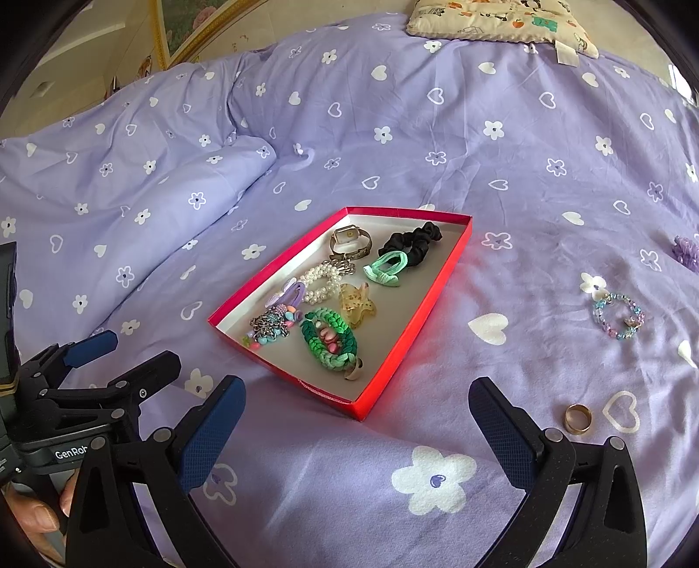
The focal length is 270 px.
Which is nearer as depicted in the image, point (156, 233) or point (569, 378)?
point (569, 378)

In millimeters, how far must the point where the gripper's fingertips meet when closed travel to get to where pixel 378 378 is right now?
53

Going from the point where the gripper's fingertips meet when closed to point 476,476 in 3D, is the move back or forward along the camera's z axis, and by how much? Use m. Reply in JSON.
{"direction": "back", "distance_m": 0.020}

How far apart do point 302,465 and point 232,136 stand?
93.5cm

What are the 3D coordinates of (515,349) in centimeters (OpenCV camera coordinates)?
(12.8, 3.9, 18.6)

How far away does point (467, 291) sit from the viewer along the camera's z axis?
25.4 centimetres

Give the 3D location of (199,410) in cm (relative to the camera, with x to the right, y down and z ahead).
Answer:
(-5.3, 3.7, 7.6)

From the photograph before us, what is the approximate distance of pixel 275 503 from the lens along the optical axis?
0.378 feet

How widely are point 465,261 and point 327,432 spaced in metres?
0.239

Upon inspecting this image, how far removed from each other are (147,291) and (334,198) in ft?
1.376

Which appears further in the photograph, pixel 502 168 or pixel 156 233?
pixel 156 233

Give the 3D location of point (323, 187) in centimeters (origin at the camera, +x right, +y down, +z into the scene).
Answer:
(-6.5, -24.1, 53.7)

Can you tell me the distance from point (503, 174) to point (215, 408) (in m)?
0.518

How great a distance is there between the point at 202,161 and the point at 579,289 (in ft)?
2.650

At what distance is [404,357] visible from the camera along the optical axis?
210mm

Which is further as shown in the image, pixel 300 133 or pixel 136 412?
pixel 300 133

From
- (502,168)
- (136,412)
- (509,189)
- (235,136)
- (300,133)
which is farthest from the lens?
(235,136)

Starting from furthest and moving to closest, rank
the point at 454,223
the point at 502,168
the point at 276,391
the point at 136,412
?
the point at 502,168, the point at 454,223, the point at 276,391, the point at 136,412

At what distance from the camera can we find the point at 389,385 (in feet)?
0.632

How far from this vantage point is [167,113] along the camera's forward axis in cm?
53.3

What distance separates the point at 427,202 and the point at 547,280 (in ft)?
0.819

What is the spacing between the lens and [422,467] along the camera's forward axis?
119mm

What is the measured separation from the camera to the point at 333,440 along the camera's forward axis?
14.1 centimetres

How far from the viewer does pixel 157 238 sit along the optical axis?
0.468 m

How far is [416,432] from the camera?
0.155 m

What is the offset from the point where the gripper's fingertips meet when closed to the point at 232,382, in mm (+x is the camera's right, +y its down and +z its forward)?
(-48, -5, -35)

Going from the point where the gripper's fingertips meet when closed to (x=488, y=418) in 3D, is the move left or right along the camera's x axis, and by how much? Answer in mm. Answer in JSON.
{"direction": "right", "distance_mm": 49}
